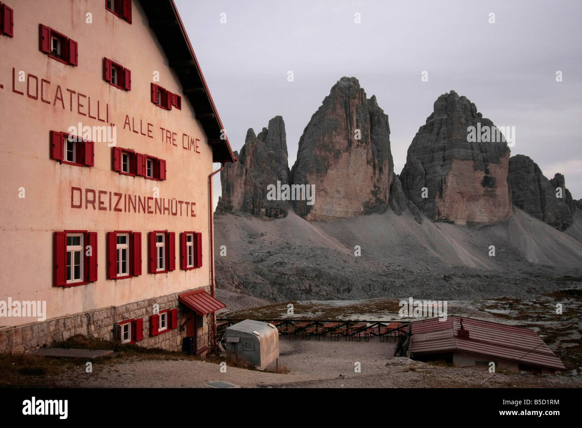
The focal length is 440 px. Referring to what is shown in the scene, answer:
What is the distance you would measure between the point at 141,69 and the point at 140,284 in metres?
8.34

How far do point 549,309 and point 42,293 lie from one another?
41.7 meters

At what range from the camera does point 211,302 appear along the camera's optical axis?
66.9 ft

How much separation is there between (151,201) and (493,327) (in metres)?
17.5

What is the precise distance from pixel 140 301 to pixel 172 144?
678cm

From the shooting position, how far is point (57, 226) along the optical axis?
12.5 meters

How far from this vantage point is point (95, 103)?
14375mm

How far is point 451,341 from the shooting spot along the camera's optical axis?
18.6 meters

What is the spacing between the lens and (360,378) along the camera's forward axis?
12.0 m

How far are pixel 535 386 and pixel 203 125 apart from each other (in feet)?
55.9

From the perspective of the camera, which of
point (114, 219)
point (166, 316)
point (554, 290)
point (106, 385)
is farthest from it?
point (554, 290)

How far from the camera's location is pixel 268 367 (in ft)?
60.1

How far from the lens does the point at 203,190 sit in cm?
2133

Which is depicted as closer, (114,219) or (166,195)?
(114,219)

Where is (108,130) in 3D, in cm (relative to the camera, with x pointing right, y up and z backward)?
(-623, 286, -1495)

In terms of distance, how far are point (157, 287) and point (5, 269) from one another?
6895 mm

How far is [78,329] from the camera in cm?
1314

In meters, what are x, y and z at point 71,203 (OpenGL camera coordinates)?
(-6.55, 0.31, -13.09)

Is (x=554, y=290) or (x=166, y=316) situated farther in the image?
(x=554, y=290)

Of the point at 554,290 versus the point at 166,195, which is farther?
the point at 554,290

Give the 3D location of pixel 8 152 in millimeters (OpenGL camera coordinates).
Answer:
(-7182, 1566, -11148)

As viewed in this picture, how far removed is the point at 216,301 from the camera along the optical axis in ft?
68.7

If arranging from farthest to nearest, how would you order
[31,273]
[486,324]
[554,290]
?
[554,290], [486,324], [31,273]
